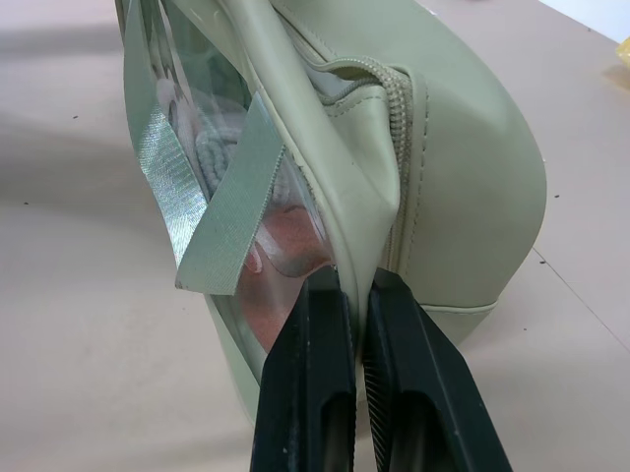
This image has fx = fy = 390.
| nearer item, point (156, 166) vs point (388, 88) | Point (388, 88). |
| direct distance point (156, 166)–point (377, 198) | 13.4 centimetres. |
| nearest to cam (point (363, 127)|point (173, 206)) | Point (363, 127). |
| more distant of point (448, 182) / point (304, 304) | Point (448, 182). |
| direct distance point (173, 206)–point (304, 304) | 11.8 centimetres. |
| point (377, 198) z-depth | 8.2 centimetres. |
| real distance point (363, 127) to point (388, 88) | 1.1 centimetres. |
